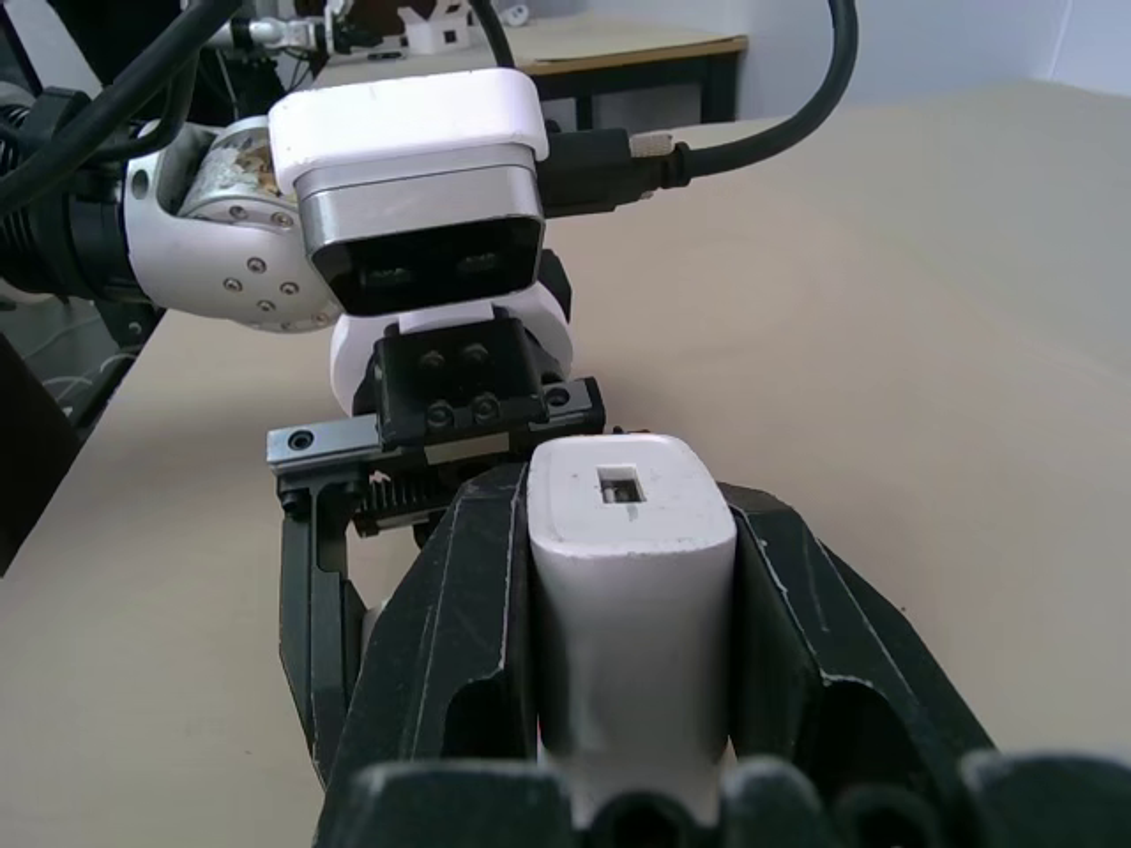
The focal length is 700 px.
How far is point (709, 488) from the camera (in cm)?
7.9
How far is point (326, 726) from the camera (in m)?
0.118
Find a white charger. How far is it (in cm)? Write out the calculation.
Position in the image: (628, 601)
Opposite edges: (539, 626), (727, 626)
Size in pixels = 727 − 539 = 188 px
Physical size ≈ 1.9 cm
Distance = focal length × physical size ÷ size in pixels = 700 × 1.9 ÷ 188 = 7.1 cm
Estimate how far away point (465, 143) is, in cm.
11.3
